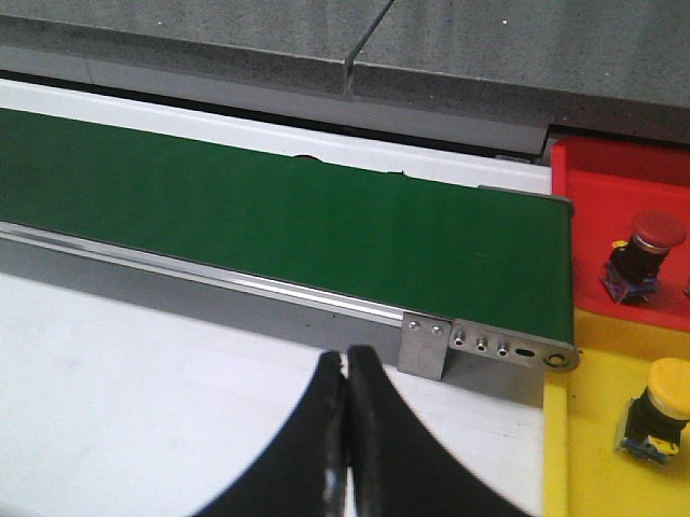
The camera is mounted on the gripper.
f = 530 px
**Which side of the yellow button at (670, 374) do I put my fingers on to slide it closer to the gripper, left or right, in the camera view?**
right

**When the gripper slides sideways to push the red button at (658, 226), which side of the gripper trails, left or right, from the camera's view?**
left

**From the camera's perspective, if the gripper moves sideways to knock the yellow button at (670, 374) aside, is the gripper side farthest from the yellow button at (670, 374) its left or right?**
left

